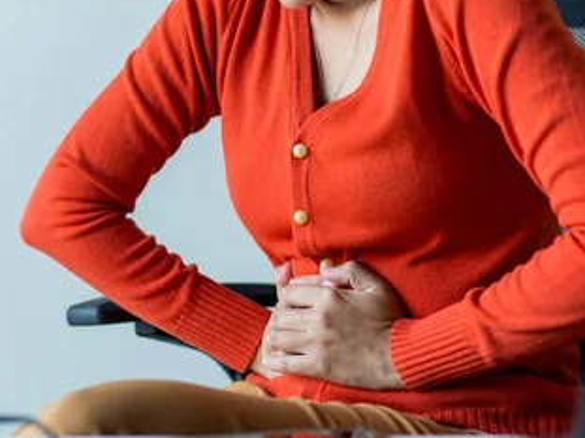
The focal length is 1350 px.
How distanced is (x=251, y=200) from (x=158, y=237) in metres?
1.11

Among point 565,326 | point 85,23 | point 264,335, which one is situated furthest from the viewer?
point 85,23

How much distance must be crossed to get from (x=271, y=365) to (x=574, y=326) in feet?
1.02

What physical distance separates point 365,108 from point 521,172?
17 centimetres

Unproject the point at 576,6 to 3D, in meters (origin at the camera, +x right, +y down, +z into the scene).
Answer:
(0.34, -0.26, 1.66)

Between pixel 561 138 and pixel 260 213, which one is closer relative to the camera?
pixel 561 138

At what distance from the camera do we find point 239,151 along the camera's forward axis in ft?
4.66

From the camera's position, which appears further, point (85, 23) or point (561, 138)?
point (85, 23)

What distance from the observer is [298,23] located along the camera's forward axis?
141 cm

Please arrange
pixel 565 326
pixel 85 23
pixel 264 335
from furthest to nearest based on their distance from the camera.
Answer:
pixel 85 23 > pixel 264 335 > pixel 565 326

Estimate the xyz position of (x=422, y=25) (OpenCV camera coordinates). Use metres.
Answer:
(0.12, -0.18, 1.30)

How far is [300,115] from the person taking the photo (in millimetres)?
1353

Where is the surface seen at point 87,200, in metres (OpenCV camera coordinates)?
(-0.23, -0.02, 1.50)

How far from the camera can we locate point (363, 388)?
1.27 meters

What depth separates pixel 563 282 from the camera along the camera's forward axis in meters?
1.14

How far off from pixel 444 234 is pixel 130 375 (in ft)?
4.24

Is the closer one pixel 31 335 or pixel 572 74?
pixel 572 74

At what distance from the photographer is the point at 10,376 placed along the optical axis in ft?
8.13

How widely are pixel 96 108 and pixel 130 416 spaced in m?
0.65

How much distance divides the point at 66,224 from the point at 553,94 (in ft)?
1.93

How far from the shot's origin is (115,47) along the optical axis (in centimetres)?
247

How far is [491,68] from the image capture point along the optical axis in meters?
1.20

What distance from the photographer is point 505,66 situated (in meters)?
1.19
